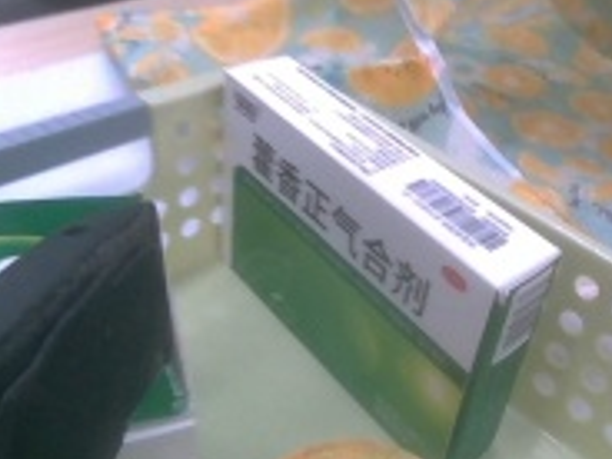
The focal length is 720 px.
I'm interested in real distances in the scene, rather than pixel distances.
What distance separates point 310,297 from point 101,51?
0.273m

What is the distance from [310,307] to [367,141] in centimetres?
7.1

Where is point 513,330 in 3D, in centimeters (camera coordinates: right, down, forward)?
(6.1, 3.0, 20.7)

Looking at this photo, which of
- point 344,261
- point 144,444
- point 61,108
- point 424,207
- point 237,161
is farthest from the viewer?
point 61,108

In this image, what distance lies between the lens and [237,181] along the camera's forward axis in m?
0.290

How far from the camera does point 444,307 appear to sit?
210 mm

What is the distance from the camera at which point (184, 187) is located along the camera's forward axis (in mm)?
298

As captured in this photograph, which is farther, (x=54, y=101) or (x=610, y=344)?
(x=54, y=101)

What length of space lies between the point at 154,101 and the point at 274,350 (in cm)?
10.5

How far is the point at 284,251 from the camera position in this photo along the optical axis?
0.913 feet

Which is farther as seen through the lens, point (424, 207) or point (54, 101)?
point (54, 101)

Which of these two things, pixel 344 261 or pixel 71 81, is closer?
pixel 344 261

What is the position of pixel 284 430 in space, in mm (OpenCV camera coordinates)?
(-6, 71, 264)

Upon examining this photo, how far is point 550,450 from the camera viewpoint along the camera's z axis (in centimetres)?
25.8

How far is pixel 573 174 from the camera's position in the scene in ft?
1.315

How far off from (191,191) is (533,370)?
0.496ft

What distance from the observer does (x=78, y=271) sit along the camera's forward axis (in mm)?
79

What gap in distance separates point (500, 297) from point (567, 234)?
53 mm

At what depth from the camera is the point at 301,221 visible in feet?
0.855

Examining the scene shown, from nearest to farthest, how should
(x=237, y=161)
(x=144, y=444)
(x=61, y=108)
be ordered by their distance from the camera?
(x=144, y=444) < (x=237, y=161) < (x=61, y=108)

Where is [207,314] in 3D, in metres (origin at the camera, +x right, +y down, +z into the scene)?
(-0.038, 0.034, 0.304)

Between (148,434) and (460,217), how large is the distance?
0.102 meters

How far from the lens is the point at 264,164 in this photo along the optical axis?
0.880 feet
